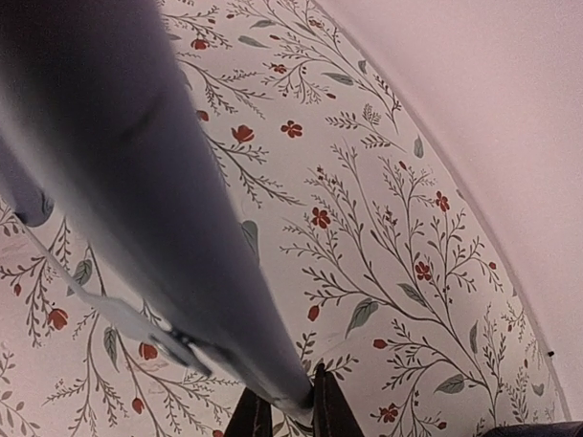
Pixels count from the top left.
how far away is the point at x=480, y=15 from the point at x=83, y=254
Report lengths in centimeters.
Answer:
roughly 37.0 cm
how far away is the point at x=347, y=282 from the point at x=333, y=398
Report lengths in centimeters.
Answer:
roughly 13.6 cm
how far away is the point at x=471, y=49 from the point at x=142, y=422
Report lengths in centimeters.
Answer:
roughly 38.8 cm
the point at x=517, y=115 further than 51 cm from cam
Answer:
no
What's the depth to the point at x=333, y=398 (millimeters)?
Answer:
roughly 73 mm
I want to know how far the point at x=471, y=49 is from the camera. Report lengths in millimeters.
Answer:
roughly 255 mm
